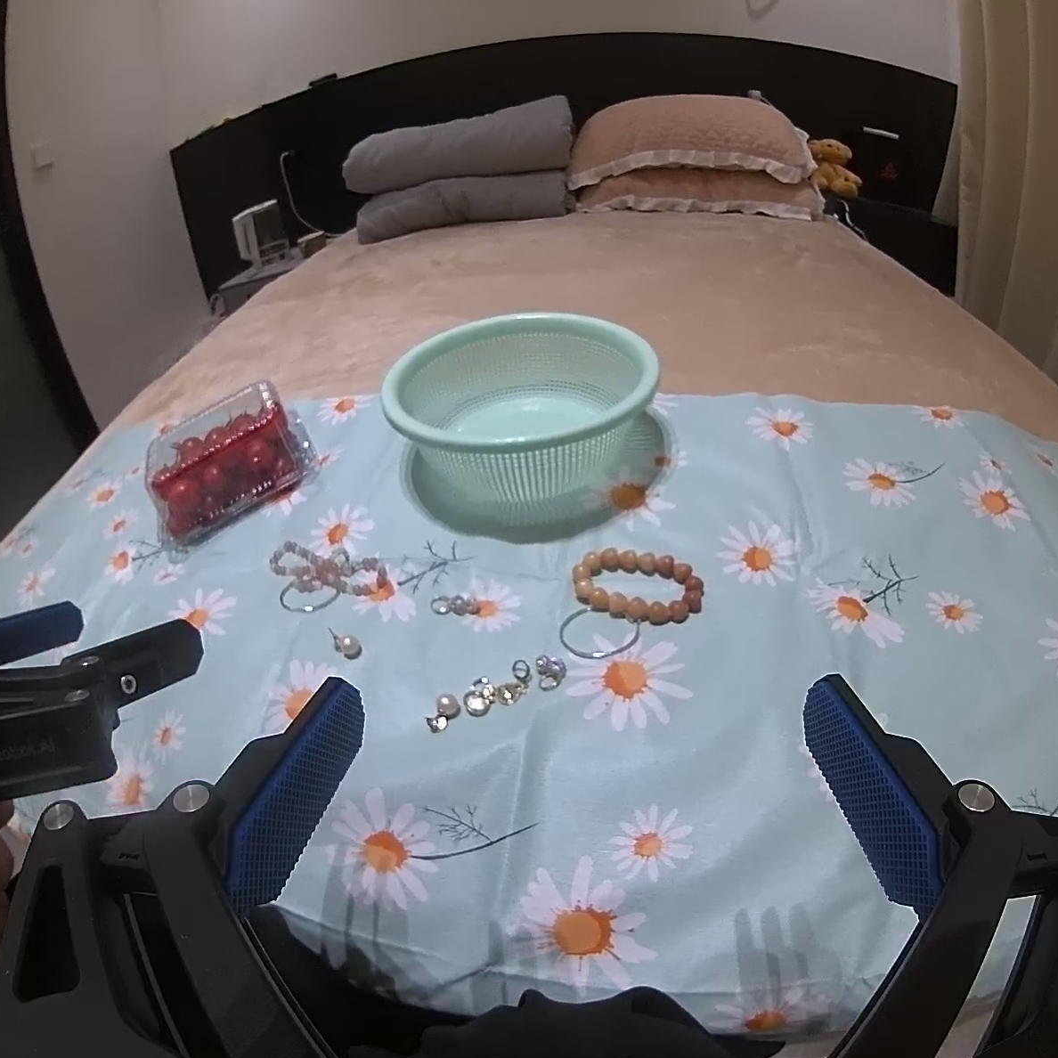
What's the actual width across the mint green perforated basket at (516, 408)?
181 mm
Distance from the mint green perforated basket at (516, 408) to the pale blue daisy-print cloth at (1011, 597)?
439 mm
